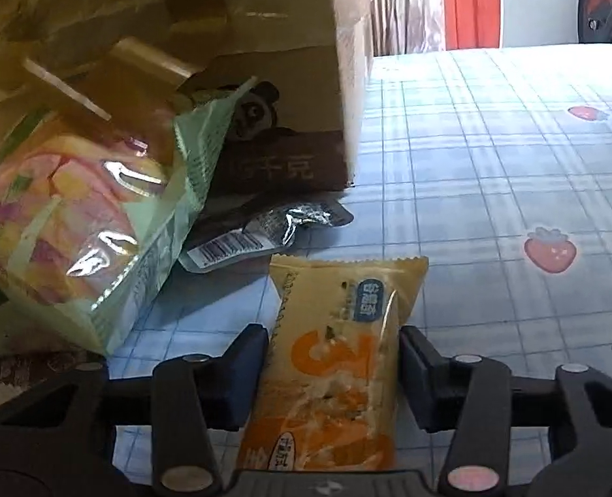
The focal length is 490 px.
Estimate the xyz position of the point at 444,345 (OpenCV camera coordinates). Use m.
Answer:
(0.050, 0.036, 0.171)

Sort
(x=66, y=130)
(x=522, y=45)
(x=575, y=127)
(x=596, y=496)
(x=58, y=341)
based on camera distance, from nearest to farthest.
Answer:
1. (x=596, y=496)
2. (x=66, y=130)
3. (x=58, y=341)
4. (x=575, y=127)
5. (x=522, y=45)

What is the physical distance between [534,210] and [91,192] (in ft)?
0.646

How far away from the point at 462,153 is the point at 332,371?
0.200m

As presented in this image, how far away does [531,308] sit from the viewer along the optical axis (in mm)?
176

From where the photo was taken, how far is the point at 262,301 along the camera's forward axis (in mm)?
206

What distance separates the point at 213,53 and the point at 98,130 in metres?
0.075

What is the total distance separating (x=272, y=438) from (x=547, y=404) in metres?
0.060

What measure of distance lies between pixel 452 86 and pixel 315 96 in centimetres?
17.9

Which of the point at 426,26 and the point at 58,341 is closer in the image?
the point at 58,341

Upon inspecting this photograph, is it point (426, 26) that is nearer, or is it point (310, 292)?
point (310, 292)

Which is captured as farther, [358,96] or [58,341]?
[358,96]

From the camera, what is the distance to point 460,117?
309 millimetres

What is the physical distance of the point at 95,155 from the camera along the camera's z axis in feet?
0.521

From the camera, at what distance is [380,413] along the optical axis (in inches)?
4.16

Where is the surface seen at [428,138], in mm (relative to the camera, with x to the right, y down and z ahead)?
(76, -68, 290)

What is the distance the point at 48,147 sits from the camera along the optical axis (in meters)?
0.154

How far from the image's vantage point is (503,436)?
0.065m

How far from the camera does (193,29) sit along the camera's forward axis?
206 mm

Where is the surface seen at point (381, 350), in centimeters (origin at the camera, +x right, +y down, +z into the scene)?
(1.8, 2.4, 11.2)

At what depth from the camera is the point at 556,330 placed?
16.5cm

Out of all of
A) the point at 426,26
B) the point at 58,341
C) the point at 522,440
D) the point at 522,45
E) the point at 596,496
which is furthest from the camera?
the point at 522,45

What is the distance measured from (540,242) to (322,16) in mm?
141
